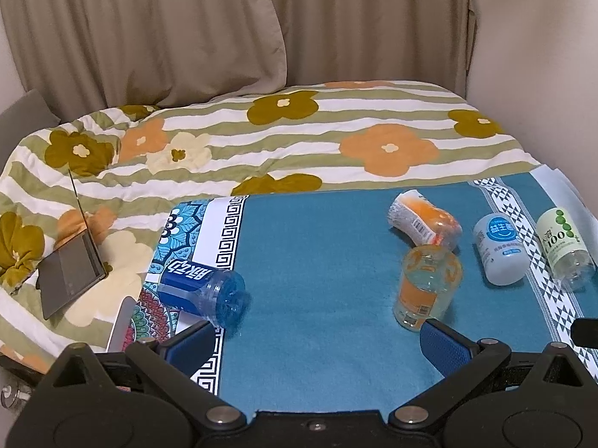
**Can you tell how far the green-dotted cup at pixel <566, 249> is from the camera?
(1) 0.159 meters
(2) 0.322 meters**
2

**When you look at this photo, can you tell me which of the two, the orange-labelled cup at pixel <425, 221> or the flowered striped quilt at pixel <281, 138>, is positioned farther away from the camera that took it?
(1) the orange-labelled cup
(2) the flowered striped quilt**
2

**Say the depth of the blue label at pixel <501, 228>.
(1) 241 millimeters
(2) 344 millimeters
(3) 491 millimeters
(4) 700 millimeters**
2

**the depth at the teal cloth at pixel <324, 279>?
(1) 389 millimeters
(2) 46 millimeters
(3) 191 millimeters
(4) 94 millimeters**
1

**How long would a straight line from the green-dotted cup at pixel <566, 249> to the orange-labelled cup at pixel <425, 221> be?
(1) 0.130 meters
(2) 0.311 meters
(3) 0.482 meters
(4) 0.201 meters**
4

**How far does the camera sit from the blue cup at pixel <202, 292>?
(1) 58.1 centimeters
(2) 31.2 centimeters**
2

